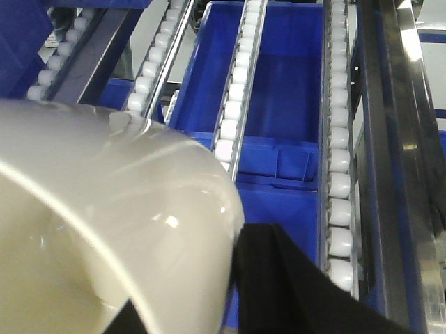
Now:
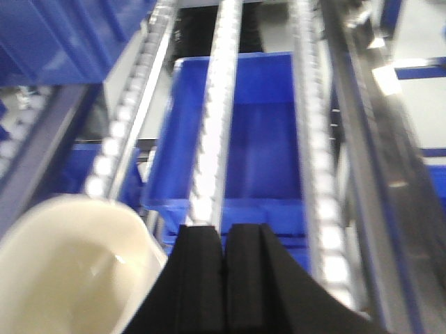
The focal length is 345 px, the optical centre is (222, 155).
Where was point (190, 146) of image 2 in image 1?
[214, 90]
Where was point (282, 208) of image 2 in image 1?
[297, 153]
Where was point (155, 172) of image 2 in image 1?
[179, 111]
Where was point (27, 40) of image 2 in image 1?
out of view
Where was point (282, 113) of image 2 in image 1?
[306, 67]
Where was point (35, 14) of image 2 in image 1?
out of view
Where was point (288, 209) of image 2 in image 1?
[302, 155]
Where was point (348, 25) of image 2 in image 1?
out of view
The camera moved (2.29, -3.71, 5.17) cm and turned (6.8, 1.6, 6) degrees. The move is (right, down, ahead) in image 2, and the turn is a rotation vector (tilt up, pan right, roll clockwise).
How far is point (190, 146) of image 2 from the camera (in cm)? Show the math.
Match in image 1: (214, 90)
Lens distortion: small
Without the rotation = (214, 90) rotated by (-6.8, -1.6, -6) degrees = (200, 133)
Disparity in y = 133 − 146 = -13 px
Pixels from centre = 133 − 155 = -22 px
Depth = (focal length × move down − pixels from centre × move ahead) / disparity = (345 × (-3.71) − (-22) × 5.17) / (-13) = (-1279.95 − (-113.74)) / (-13) = -1166.21 / (-13) = 89.7 cm
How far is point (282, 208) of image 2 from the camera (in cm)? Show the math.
Match in image 1: (297, 153)
Lens distortion: small
Without the rotation = (297, 153) rotated by (-6.8, -1.6, -6) degrees = (289, 187)
Disparity in y = 187 − 208 = -21 px
Pixels from centre = 187 − 155 = 32 px
Depth = (focal length × move down − pixels from centre × move ahead) / disparity = (345 × (-3.71) − 32 × 5.17) / (-21) = (-1279.95 − 165.44) / (-21) = -1445.39 / (-21) = 68.8 cm
